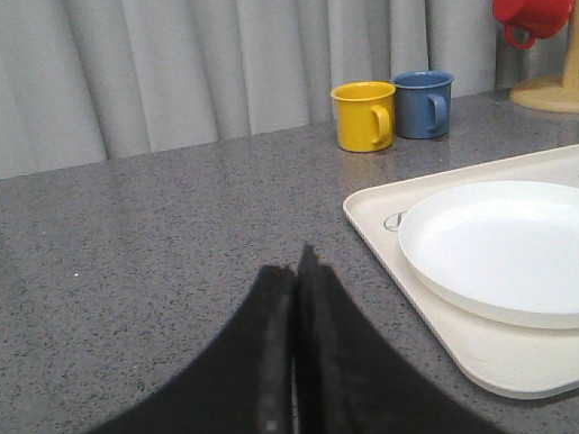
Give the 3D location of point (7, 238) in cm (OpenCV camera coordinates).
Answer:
(-27.9, 2.1, 55.7)

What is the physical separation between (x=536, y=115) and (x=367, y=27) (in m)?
0.252

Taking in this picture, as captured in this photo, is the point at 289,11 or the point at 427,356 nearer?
the point at 427,356

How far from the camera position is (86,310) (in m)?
0.432

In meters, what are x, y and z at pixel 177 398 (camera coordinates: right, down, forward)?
(-0.013, 0.021, 0.068)

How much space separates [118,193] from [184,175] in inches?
3.06

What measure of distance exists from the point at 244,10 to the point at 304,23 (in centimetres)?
8.8

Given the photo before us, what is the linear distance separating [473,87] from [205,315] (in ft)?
1.927

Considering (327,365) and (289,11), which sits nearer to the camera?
(327,365)

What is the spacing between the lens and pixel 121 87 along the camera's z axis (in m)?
0.700

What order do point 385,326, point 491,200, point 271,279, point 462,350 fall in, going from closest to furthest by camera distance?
point 271,279, point 462,350, point 385,326, point 491,200

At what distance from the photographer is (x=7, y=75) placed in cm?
65.4

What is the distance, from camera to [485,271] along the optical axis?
0.415 meters

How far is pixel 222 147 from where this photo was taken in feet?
2.414

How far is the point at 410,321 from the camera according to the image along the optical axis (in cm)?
38.0

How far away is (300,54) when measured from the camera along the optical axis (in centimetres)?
73.4

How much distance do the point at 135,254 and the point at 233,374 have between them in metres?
0.448

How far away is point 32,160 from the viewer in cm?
70.5

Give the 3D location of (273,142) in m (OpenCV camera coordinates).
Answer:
(-0.021, -0.100, 0.732)

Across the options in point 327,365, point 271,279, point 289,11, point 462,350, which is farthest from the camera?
point 289,11

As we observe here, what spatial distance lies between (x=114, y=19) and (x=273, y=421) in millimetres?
687

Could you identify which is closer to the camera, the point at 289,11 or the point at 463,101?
the point at 289,11

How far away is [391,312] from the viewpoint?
0.391 m
